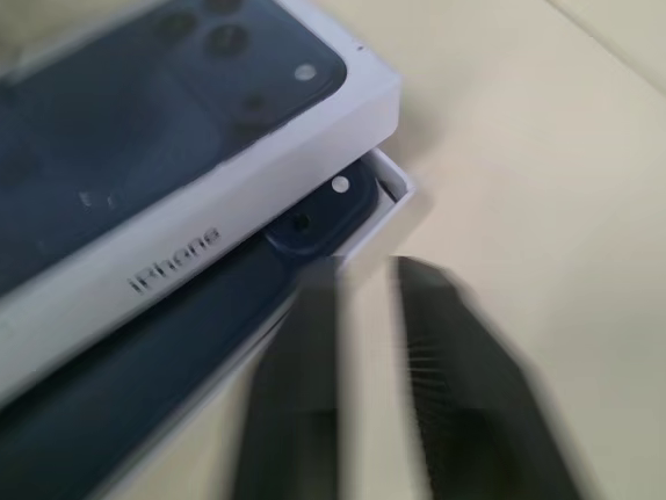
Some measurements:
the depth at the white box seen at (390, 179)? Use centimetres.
18.5 cm from the camera.

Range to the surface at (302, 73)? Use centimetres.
15.2 cm from the camera.

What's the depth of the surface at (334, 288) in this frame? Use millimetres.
Roughly 80 mm from the viewpoint.

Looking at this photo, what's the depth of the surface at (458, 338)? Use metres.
The depth is 0.071 m.

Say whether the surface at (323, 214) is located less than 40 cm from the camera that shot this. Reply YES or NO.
YES

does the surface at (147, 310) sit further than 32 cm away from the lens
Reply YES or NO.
NO

